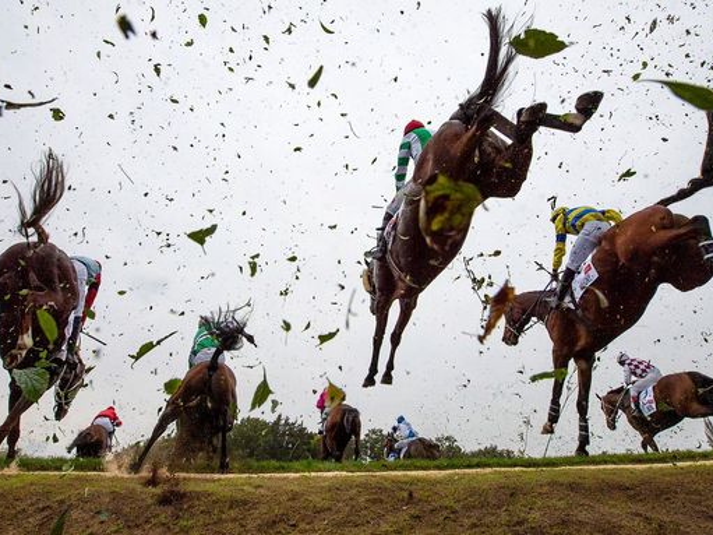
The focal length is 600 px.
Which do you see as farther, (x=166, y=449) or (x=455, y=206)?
(x=166, y=449)

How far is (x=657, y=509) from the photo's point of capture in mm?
5442

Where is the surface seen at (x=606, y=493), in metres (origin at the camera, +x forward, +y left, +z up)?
(5.76, -2.41, -2.18)

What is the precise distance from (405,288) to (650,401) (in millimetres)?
6150

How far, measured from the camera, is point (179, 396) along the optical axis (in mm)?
8720

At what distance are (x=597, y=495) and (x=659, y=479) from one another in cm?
78

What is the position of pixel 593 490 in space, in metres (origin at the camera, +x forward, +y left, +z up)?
(5.79, -2.30, -2.16)

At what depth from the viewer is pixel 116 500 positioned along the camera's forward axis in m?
5.99

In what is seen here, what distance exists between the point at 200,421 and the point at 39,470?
228cm

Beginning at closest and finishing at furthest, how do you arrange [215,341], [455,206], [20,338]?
[455,206] → [20,338] → [215,341]

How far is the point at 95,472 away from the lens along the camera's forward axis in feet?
25.5

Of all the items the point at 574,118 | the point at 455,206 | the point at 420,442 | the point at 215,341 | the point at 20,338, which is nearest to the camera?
the point at 455,206

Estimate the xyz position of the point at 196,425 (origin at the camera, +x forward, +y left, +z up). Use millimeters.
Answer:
(8846, 2383, -2340)

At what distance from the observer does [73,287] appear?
26.1 ft

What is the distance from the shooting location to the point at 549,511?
528 cm

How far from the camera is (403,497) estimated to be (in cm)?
584

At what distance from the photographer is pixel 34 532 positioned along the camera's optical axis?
5686 mm

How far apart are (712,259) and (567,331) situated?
105 inches

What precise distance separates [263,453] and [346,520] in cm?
2710

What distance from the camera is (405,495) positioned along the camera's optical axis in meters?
5.91

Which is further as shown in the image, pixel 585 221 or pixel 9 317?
pixel 585 221

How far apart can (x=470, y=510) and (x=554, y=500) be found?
0.78 m

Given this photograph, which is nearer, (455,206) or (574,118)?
(455,206)
